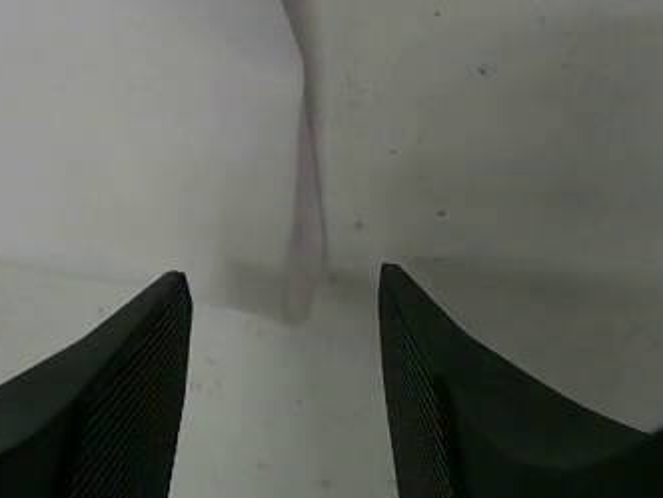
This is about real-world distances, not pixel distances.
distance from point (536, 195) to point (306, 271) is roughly 55 millimetres
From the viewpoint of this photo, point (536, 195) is 137 millimetres away.
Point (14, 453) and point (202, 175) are 116 millimetres apart.
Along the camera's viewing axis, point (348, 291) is 166 millimetres out.
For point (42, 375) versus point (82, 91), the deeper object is point (82, 91).
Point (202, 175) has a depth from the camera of 181 millimetres.
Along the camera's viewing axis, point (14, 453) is 70 millimetres out.
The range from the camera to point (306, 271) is 171 millimetres.
